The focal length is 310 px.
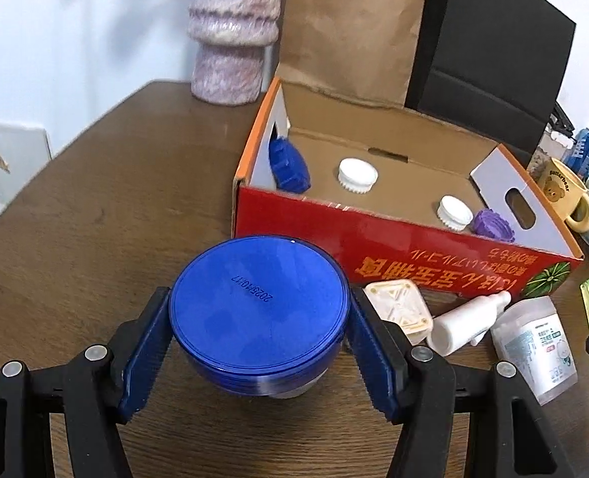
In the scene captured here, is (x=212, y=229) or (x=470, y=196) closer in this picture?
(x=212, y=229)

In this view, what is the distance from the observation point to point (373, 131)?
36.5 centimetres

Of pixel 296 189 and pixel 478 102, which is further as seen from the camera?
pixel 478 102

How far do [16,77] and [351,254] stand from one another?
0.824 m

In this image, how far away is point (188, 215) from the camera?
240 mm

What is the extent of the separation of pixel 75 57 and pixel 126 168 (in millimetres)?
429

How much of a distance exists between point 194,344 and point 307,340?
3.6 cm

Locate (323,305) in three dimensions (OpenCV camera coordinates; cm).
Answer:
(1.0, 2.3, 10.4)

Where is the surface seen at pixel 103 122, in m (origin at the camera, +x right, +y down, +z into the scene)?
(-0.241, -0.147, 0.320)

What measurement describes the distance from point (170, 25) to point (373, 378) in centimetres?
56.1

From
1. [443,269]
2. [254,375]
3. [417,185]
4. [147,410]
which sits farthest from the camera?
[417,185]

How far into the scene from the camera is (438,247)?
0.190 metres

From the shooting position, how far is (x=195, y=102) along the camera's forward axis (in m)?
0.398

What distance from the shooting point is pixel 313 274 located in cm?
11.4

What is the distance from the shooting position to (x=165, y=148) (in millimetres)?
302

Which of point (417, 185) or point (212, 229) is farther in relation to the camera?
point (417, 185)

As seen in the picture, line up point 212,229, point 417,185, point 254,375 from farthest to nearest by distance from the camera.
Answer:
point 417,185
point 212,229
point 254,375

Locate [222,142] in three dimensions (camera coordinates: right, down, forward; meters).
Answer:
(-0.079, -0.108, 0.330)

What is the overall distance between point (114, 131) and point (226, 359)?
337 millimetres

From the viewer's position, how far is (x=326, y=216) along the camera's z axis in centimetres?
17.6

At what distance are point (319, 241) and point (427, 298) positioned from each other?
109 mm

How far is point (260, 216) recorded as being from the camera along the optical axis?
18.1 cm

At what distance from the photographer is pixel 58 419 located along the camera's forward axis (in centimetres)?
11.0
